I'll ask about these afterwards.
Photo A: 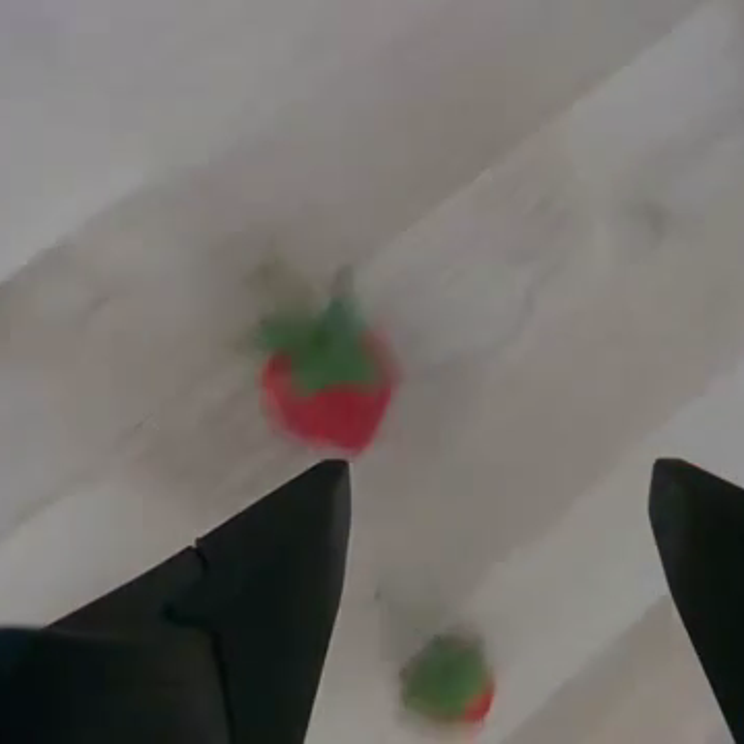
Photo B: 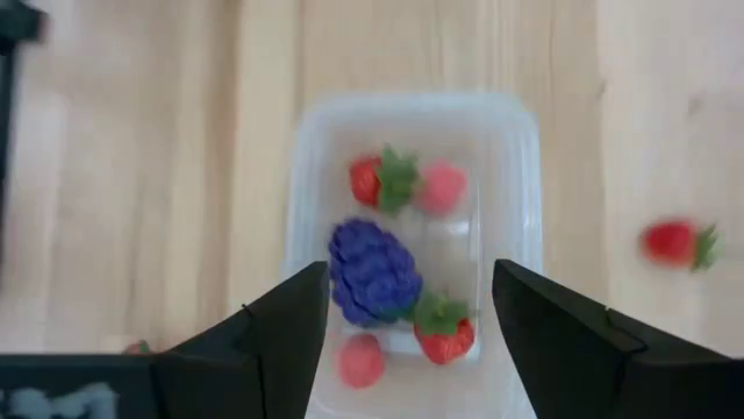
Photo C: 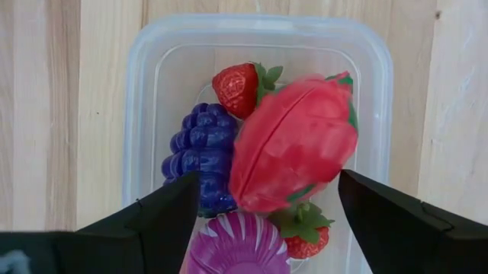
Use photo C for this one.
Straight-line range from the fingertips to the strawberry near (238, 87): 2 inches.
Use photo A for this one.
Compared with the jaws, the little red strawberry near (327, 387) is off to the left.
